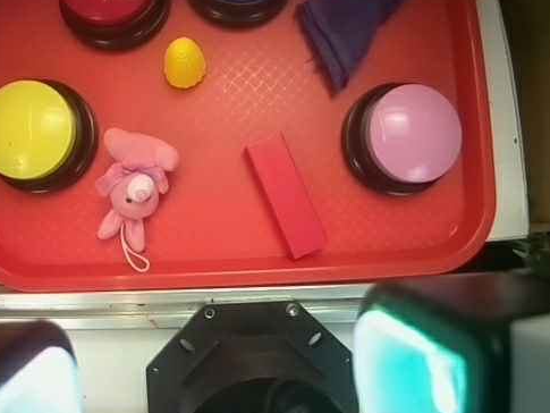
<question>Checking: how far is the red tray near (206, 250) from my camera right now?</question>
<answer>28.3 cm.</answer>
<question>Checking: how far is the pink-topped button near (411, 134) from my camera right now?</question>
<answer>27.5 cm.</answer>
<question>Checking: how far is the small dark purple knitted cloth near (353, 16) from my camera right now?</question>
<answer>30.1 cm.</answer>
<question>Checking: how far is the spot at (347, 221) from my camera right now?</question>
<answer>30.1 cm.</answer>
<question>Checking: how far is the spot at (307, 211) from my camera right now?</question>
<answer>28.7 cm.</answer>
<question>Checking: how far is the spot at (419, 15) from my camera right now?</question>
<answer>32.0 cm.</answer>
